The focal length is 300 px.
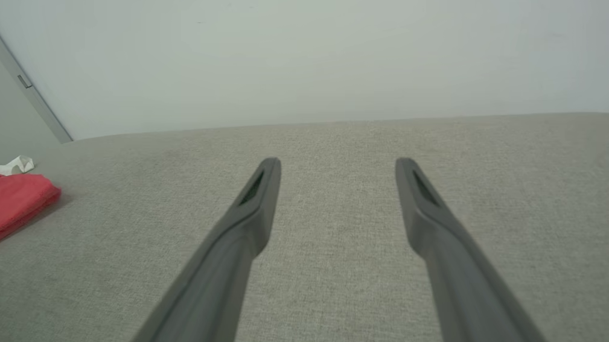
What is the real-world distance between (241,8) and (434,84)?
40.0 cm

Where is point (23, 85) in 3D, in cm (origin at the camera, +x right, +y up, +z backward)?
(-72.8, 22.1, -78.9)

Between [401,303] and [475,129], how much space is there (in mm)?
270

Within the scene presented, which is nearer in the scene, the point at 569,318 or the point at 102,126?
the point at 569,318

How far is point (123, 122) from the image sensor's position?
81.4 centimetres

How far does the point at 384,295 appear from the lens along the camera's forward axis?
0.218 meters

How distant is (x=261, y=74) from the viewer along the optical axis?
2.053 feet

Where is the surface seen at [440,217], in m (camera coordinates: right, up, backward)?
(0.036, -0.013, -0.077)

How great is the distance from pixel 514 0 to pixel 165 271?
24.27 inches

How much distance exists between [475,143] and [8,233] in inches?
22.94

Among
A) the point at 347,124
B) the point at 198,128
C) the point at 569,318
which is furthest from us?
the point at 198,128

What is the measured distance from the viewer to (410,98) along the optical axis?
0.570 metres

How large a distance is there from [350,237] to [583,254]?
184 mm

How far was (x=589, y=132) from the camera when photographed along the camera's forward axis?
0.324 m

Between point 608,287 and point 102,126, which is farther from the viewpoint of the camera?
point 102,126

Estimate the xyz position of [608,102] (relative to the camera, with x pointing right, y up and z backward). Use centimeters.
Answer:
(56.9, 12.6, -47.3)

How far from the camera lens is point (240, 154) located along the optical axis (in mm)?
422

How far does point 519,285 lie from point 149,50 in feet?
2.500

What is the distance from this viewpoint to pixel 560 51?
45.1cm

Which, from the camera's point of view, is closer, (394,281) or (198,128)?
(394,281)

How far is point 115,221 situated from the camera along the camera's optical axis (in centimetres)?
35.4

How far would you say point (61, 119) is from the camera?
865 millimetres

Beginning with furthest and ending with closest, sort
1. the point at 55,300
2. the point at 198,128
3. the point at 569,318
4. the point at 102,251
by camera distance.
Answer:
the point at 198,128, the point at 102,251, the point at 55,300, the point at 569,318
